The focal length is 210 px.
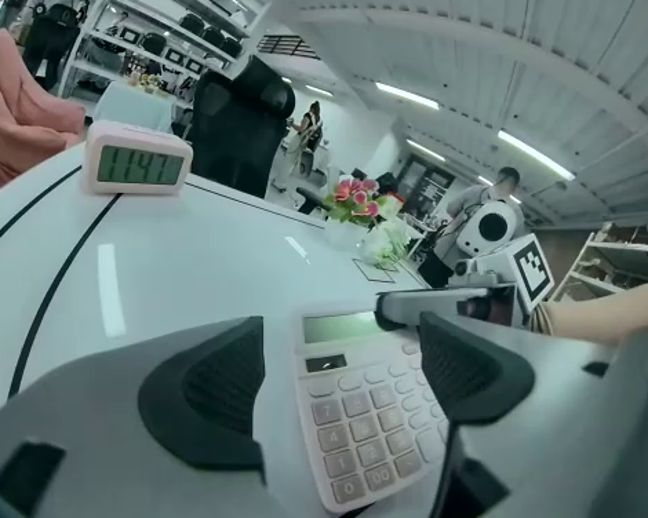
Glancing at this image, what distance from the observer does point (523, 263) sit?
0.494ft

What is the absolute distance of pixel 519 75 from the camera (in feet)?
3.611

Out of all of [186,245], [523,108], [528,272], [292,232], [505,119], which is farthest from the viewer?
[505,119]

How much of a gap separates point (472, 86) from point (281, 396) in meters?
3.559

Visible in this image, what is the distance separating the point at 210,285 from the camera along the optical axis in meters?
0.197

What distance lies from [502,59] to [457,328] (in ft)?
9.531

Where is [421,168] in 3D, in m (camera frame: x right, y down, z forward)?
(2.147, -1.961, 3.987)

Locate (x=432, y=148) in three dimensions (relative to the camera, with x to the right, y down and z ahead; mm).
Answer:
(2363, -2382, 3741)

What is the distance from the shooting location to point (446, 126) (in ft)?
10.250

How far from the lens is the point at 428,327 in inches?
3.29

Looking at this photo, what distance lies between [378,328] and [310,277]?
0.148 m

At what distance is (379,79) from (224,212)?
4458 mm

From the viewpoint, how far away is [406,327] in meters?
0.178

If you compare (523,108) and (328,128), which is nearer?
(523,108)

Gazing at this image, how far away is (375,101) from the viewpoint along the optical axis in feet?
11.787

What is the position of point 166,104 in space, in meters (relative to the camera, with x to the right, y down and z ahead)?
(-1.522, -1.343, 1.359)

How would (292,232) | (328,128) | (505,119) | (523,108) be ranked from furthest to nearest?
1. (328,128)
2. (505,119)
3. (523,108)
4. (292,232)

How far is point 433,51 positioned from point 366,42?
1.153 m

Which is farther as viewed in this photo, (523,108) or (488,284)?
(523,108)

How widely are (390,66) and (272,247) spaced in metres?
3.979

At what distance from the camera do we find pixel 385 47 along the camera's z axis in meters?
2.011

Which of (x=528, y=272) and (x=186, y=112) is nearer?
(x=528, y=272)

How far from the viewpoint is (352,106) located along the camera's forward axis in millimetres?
3820
